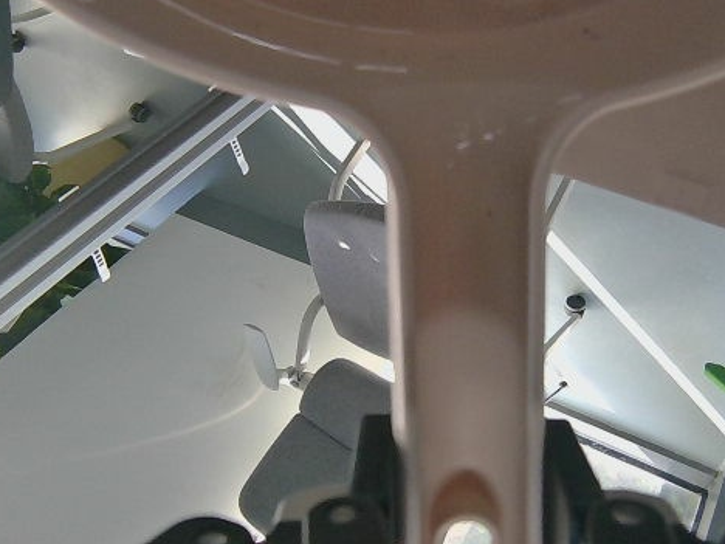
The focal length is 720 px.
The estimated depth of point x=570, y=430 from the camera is 138 mm.
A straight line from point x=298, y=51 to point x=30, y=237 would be 679 mm long.
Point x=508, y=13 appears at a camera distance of 152 mm.
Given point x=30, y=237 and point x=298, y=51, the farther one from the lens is point x=30, y=237.
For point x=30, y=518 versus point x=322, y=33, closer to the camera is point x=322, y=33.
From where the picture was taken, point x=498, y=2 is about 152 mm away.
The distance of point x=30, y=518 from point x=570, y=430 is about 1498 mm.
